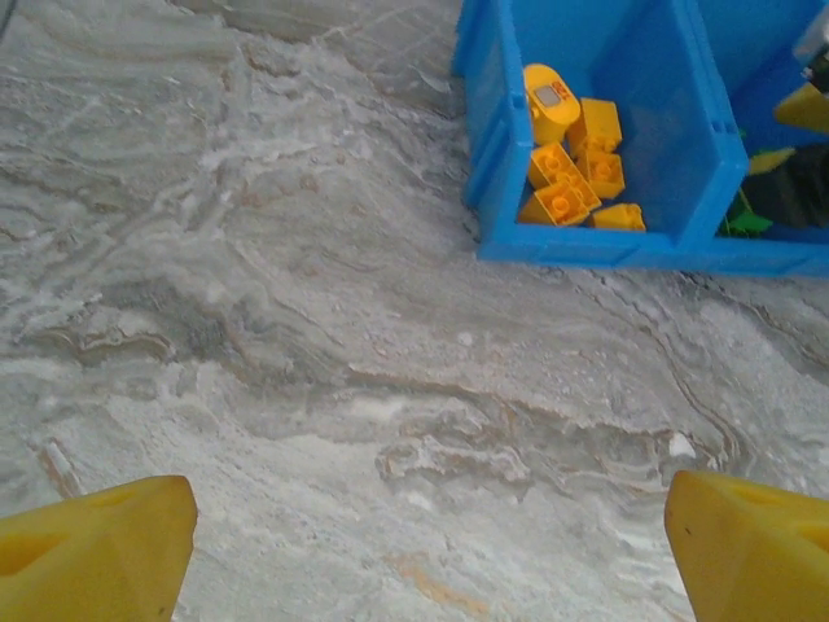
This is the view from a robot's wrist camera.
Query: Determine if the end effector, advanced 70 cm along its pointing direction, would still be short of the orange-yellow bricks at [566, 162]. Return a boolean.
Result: False
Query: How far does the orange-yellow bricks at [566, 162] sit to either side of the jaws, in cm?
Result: right by 11.4
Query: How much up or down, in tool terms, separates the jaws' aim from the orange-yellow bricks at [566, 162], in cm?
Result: up by 0.3
